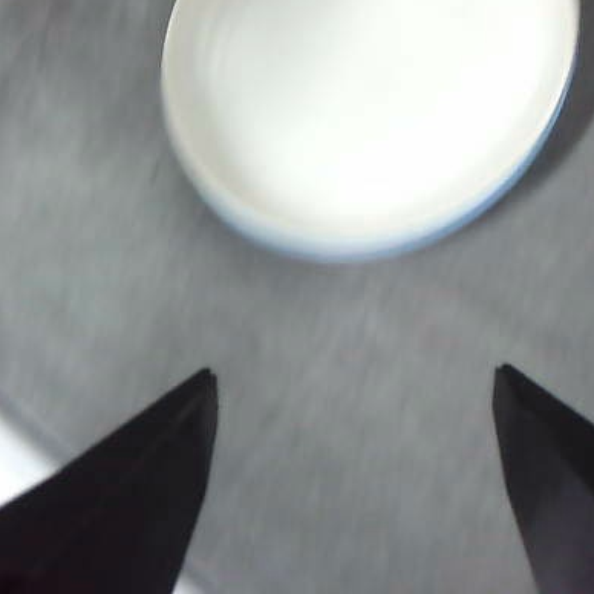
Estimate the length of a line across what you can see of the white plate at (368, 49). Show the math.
Actual size ≈ 20.2 cm
Edges: (163, 59), (573, 59)
Size in the image = 573 - 163 = 410 px
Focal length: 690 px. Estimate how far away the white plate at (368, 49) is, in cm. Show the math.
Distance from the camera = focal length × actual size / size in the image = 690 × 20.2 / 410 = 34.0 cm
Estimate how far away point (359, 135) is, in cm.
33.6
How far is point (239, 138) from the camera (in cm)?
35.2
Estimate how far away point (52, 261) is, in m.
0.385
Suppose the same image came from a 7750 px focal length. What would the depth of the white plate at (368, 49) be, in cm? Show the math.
Distance from the camera = focal length × actual size / size in the image = 7750 × 20.2 / 410 = 381.8 cm
